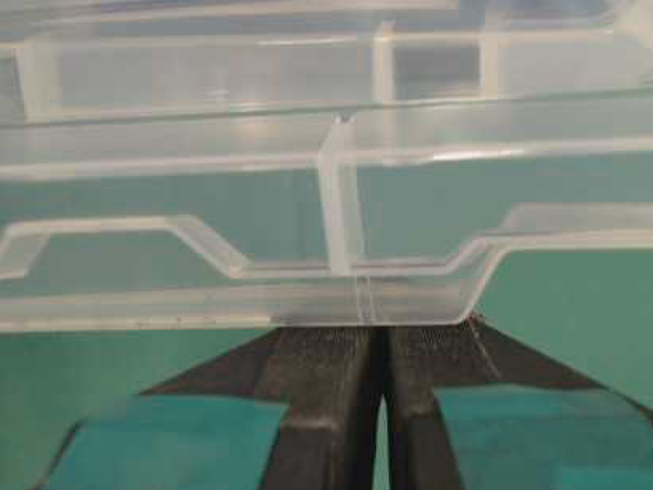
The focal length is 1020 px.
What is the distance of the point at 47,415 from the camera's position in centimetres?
42.1

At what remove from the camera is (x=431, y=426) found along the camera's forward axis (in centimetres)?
8.6

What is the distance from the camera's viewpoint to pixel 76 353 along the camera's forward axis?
16.03 inches

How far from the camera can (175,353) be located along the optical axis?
391 millimetres

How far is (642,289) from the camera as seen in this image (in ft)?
1.203

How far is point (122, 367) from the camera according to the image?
403mm

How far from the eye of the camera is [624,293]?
1.208 feet

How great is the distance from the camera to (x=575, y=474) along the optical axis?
0.250 ft

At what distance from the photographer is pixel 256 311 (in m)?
0.127
